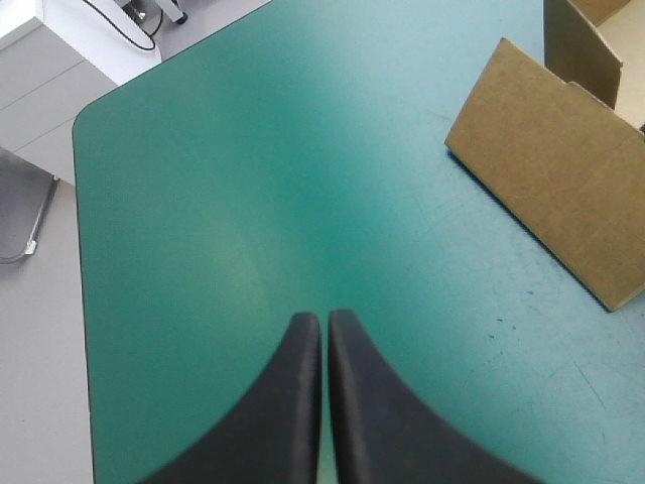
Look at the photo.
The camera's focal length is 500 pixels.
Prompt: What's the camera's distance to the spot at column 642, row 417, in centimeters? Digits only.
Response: 31.1

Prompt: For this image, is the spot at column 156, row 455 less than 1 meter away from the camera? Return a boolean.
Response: True

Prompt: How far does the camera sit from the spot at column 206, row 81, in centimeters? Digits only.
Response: 57.1

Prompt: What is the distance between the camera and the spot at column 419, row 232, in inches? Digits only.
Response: 16.1

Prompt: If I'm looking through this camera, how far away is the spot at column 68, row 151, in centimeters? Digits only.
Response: 157.1

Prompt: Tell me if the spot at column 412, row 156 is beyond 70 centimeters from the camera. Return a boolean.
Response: False

